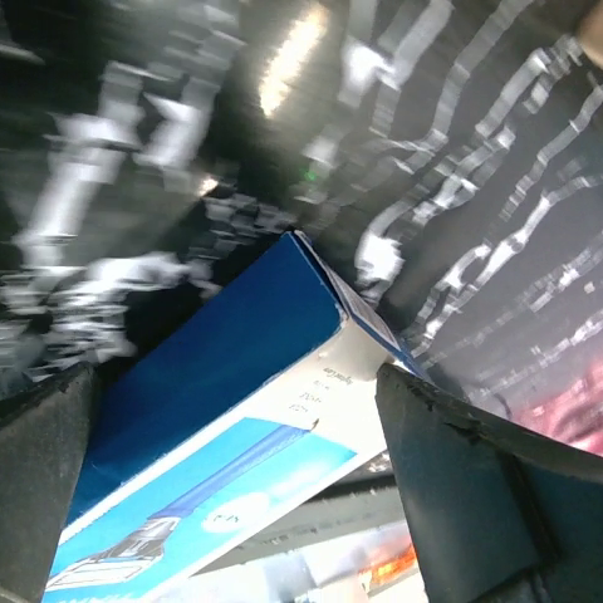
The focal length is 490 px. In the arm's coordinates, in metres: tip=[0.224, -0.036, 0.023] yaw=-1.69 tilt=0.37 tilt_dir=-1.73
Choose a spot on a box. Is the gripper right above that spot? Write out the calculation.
Box: at (248, 413)
Going straight down, the gripper lands at: (234, 369)
Error right in the image: about -0.003 m
Error up in the image: about 0.005 m, after correcting for the viewing angle (in raw pixels, the point is below the landing spot)
Image right, in the arm's axes = (cos(yaw), sin(yaw)) = (cos(-1.69), sin(-1.69)) = (-0.119, -0.993)
Image up, in the arm's axes = (-sin(yaw), cos(yaw)) = (0.993, -0.119)
Move = error right * image right + error up * image up = -0.003 * (-0.119, -0.993) + 0.005 * (0.993, -0.119) = (0.005, 0.002) m
Goal = tip + move = (0.224, -0.036) + (0.005, 0.002) = (0.229, -0.034) m
Distance to move = sqrt(0.005^2 + 0.002^2) = 0.005 m
Lined up (within 0.02 m)? 0.005 < 0.02, so yes
